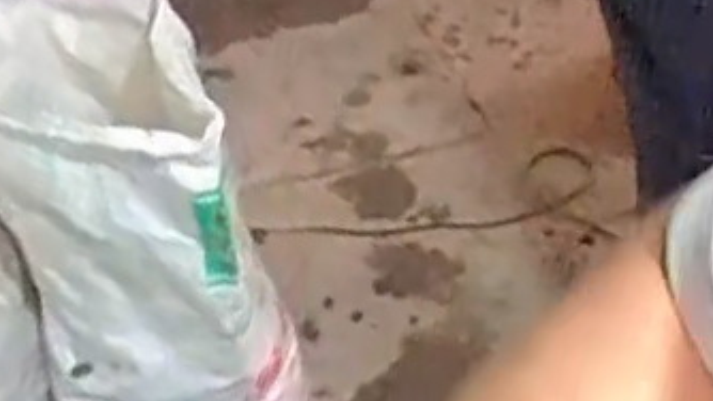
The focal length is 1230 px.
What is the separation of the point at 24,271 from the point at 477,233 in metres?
0.866

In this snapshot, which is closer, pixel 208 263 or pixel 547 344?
pixel 547 344

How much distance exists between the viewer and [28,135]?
1.227 m

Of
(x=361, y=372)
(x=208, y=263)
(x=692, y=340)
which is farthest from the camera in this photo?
(x=361, y=372)

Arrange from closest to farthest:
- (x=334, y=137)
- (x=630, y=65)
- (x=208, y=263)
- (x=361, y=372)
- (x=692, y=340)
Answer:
(x=692, y=340) < (x=208, y=263) < (x=630, y=65) < (x=361, y=372) < (x=334, y=137)

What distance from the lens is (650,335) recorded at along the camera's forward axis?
374 millimetres

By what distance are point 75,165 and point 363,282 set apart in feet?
2.737

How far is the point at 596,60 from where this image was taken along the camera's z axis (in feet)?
7.573

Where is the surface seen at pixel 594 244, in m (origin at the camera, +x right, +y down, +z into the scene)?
(0.390, 0.072, 1.990)

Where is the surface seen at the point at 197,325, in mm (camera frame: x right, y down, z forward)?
(-170, 135, 1352)

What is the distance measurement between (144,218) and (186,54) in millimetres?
172

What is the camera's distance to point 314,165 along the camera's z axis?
221.4 centimetres

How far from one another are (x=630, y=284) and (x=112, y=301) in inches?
40.18

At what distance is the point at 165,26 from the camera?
49.80 inches

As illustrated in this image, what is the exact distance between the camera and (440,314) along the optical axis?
1913 millimetres

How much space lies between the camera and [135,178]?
1.229 meters

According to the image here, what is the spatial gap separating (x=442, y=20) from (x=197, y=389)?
52.68 inches

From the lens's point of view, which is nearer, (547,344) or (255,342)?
(547,344)

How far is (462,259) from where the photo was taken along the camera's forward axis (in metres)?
2.039

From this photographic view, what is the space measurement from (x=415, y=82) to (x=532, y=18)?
11.01 inches

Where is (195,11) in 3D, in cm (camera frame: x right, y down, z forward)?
(-37.4, -44.3, 294.3)

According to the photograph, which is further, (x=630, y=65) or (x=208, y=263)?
(x=630, y=65)

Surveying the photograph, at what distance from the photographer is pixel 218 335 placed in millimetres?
1364
